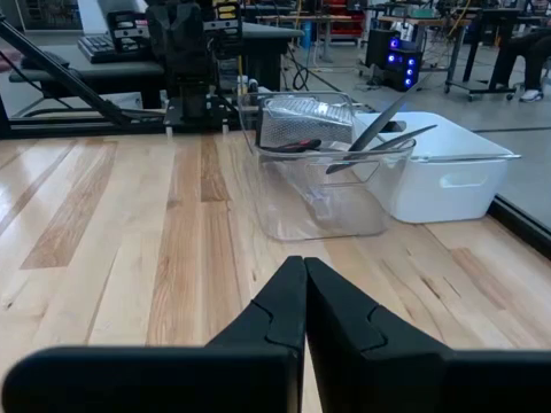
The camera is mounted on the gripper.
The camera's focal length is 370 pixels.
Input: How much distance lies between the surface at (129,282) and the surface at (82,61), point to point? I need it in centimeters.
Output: 90.2
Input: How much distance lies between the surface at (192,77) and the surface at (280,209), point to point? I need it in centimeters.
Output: 40.7
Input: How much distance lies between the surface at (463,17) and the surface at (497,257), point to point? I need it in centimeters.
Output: 533.2
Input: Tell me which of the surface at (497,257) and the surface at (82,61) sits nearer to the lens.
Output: surface at (497,257)
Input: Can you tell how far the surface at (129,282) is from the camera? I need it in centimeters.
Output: 34.6
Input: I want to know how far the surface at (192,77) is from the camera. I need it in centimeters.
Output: 68.2
